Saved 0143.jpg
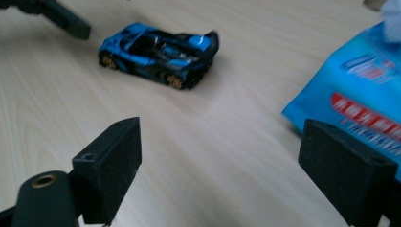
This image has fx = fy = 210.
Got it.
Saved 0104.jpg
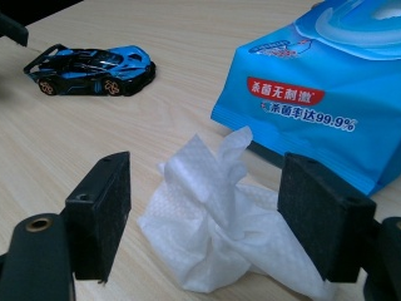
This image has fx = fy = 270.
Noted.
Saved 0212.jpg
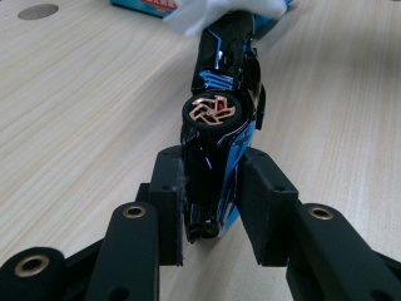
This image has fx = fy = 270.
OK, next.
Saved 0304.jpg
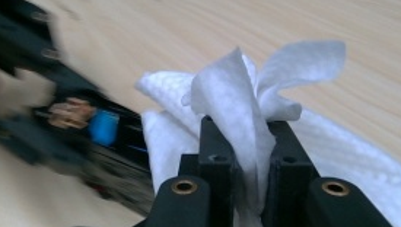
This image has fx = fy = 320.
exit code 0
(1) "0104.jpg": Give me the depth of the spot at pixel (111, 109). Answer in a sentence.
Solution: From the lens, the spot at pixel (111, 109) is about 267 millimetres away.
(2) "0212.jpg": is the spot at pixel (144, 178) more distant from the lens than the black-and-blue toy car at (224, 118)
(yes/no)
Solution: Yes
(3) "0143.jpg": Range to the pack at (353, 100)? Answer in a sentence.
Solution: The picture puts the pack at (353, 100) at a depth of 132 millimetres.
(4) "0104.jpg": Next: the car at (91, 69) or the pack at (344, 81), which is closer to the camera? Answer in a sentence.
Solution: Looking at the car at (91, 69) and the pack at (344, 81), the camera sits closer to the pack.
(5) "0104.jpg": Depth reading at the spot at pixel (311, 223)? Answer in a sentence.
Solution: The spot at pixel (311, 223) is at a depth of 85 millimetres.
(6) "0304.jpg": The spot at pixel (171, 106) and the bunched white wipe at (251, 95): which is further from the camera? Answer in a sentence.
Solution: Seen from the camera, of the spot at pixel (171, 106) and the bunched white wipe at (251, 95) the further one is the spot at pixel (171, 106).
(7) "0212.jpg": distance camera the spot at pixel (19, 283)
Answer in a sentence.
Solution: From the lens, the spot at pixel (19, 283) is about 50 millimetres away.
